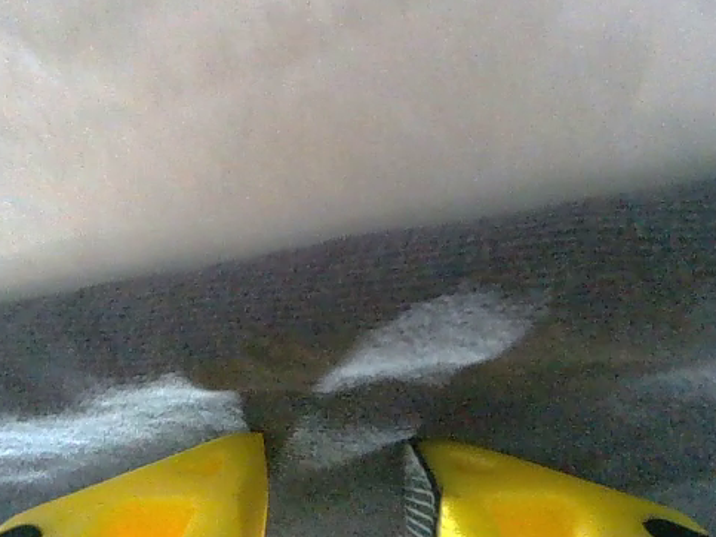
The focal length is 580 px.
1. Checking: how far is the point at (212, 242) from the cloth at pixel (572, 285)? Use cm.
4.4 centimeters
2. How far are the point at (706, 347) and the point at (215, 232) from each other? Use cm.
6.2 centimeters
3. Tell me: the point at (119, 159) or the point at (565, 435), which is nearer the camera?
the point at (119, 159)
4. Quick one: depth of the cloth at pixel (572, 285)? Use cm.
7.1 centimeters
5. Could you estimate how far the point at (215, 232) is from the camera? Use cm.
7.1 centimeters
6. Determine the distance from the point at (223, 358) to the point at (565, 435). Use cm.
5.1 centimeters
